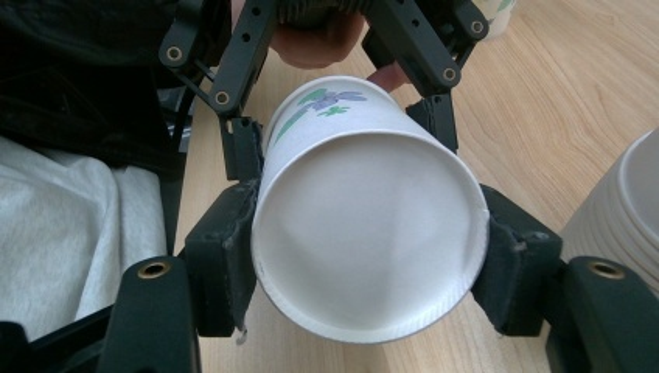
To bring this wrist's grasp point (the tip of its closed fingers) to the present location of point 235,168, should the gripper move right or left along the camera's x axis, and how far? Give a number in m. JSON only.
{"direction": "left", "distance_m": 0.043}

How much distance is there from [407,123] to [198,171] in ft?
0.853

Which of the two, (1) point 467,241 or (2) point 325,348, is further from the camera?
(2) point 325,348

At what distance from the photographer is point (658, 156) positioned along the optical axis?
0.108m

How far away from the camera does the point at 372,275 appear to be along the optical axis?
7.8 cm

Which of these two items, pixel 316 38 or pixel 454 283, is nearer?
pixel 454 283

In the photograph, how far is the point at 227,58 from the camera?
0.117 metres

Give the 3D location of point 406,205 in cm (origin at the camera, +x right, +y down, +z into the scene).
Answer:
(1.7, 0.4, 7.4)

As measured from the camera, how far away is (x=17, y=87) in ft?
0.973

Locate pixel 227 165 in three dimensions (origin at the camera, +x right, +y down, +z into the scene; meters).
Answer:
(-0.037, -0.008, 0.125)

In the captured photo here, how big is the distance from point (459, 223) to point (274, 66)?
333 millimetres

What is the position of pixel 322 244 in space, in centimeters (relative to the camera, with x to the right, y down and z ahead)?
(-0.1, 1.3, 7.6)

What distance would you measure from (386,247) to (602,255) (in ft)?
0.365

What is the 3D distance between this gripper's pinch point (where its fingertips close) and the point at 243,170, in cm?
4.3

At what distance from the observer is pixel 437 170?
7.2cm

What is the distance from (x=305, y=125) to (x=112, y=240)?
0.239m

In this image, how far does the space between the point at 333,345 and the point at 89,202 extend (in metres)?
0.235

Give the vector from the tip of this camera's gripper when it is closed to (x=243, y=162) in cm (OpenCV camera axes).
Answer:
(-3.9, -1.7, 0.9)

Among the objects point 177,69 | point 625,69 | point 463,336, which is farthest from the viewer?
point 625,69

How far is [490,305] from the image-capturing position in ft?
0.261

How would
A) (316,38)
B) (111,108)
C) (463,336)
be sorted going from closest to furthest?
(316,38), (463,336), (111,108)

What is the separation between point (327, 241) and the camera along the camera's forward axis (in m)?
0.075

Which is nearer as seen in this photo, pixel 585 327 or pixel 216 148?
pixel 585 327

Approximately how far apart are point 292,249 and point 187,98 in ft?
1.234

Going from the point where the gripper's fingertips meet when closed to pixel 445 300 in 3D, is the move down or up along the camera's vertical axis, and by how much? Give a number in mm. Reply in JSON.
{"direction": "down", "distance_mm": 18}

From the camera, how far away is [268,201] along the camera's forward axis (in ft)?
0.238

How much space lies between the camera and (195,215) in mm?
270
